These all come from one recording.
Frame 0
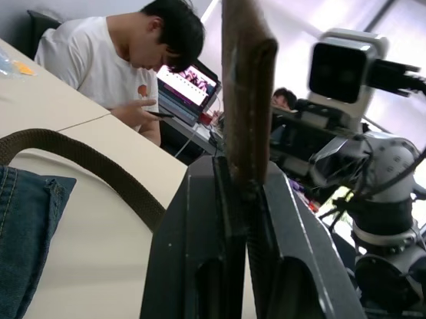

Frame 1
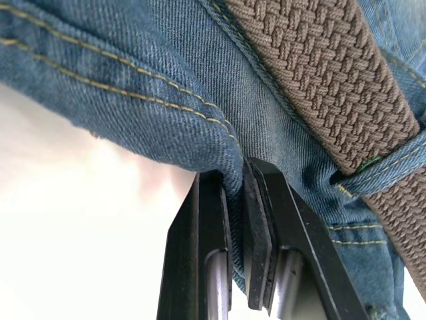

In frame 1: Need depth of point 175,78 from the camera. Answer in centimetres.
I'd say 7 cm.
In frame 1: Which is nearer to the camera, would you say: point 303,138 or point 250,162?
The closer one is point 250,162.
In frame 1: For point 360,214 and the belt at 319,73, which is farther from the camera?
Farther: point 360,214
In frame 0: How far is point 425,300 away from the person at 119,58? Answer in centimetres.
~102 cm
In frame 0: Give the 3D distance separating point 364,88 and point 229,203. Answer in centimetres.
19 cm
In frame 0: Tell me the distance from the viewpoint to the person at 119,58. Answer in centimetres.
The person at 119,58 sits about 103 cm away.
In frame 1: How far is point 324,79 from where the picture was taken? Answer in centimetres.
Looks like 8 cm.
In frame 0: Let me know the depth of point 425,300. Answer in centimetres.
I'd say 31 cm.
